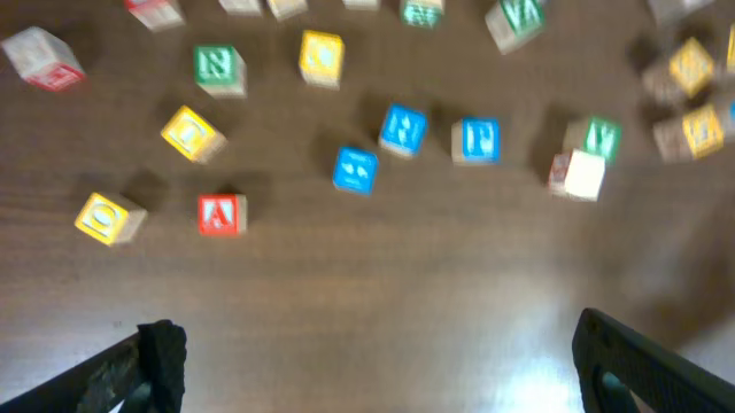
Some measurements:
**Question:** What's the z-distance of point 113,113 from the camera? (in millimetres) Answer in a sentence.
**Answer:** The estimated depth of point 113,113 from the camera is 314 millimetres.

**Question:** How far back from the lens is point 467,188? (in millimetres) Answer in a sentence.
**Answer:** Point 467,188 lies at roughly 338 millimetres from the camera.

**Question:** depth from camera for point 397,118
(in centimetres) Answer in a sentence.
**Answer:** Measured from the camera, point 397,118 is 30.1 centimetres away.

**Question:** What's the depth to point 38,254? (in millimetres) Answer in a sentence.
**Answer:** The distance between the lens and point 38,254 is 312 millimetres.

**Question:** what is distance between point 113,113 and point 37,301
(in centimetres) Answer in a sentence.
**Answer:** The distance separating point 113,113 and point 37,301 is roughly 17.2 centimetres.

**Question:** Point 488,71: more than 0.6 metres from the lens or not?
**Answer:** No.

